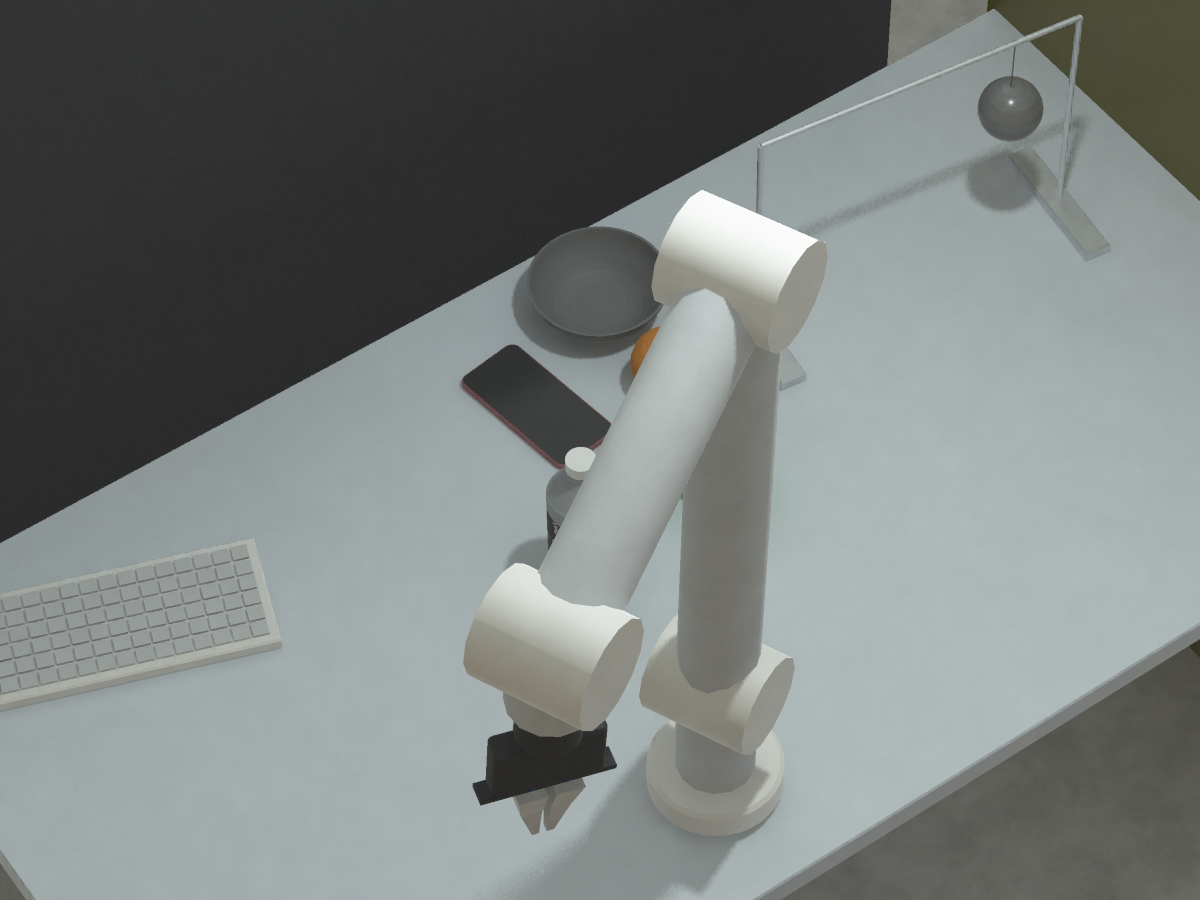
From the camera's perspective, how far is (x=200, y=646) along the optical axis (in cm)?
382.3

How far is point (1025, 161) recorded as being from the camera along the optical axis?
4201 millimetres

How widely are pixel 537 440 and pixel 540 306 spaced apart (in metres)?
0.16

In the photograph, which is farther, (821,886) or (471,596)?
(821,886)

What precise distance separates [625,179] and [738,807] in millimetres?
1059

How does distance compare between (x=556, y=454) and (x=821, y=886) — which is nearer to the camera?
(x=556, y=454)

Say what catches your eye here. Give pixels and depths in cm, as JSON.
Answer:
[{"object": "keyboard", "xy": [134, 623], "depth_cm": 384.1}, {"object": "bowl", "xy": [595, 284], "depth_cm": 411.4}]

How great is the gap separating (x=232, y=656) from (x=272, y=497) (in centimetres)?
19.9

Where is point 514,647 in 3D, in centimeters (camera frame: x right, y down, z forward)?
(-6.7, 15.5, 308.6)

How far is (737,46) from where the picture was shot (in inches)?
176.03

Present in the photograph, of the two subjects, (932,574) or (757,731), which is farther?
(932,574)

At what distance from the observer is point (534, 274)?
408.0 cm

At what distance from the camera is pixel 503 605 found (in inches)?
121.79

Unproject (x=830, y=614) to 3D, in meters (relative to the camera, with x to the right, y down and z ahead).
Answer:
(0.225, 0.161, 3.857)

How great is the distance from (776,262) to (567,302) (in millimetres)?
985

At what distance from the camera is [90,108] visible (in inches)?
152.81

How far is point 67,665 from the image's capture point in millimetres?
3811

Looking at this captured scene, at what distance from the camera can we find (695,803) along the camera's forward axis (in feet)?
12.09
